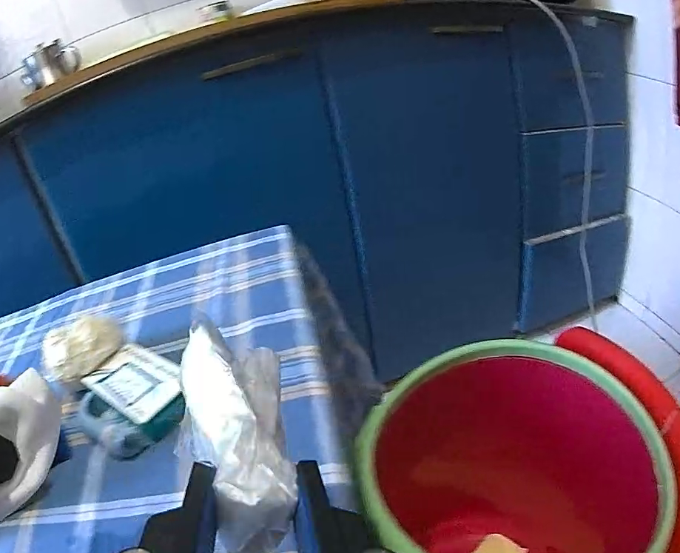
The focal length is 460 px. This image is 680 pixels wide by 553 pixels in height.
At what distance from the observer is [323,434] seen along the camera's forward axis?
243 millimetres

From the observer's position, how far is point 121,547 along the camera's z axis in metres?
0.187

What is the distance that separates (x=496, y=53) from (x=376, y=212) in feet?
1.272

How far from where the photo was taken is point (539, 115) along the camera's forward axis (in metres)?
0.816

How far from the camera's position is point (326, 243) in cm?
77.9

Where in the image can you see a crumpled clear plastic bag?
(240,438)

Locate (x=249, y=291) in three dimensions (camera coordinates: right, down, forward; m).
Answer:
(-0.079, 0.013, 0.391)

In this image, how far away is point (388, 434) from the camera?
12.77 inches

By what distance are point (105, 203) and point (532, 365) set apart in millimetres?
605

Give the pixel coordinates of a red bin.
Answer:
(516,460)

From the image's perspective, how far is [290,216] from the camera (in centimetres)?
73.6

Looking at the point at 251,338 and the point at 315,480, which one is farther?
the point at 251,338

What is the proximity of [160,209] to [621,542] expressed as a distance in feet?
2.318

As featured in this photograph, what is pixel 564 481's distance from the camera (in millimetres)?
373

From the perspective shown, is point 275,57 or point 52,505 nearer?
point 52,505

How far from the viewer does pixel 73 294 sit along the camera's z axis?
0.472 m

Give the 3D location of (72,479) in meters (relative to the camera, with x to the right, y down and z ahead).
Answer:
(-0.169, 0.127, 0.232)

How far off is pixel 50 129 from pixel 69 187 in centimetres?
9.8

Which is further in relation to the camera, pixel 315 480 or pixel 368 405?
pixel 368 405
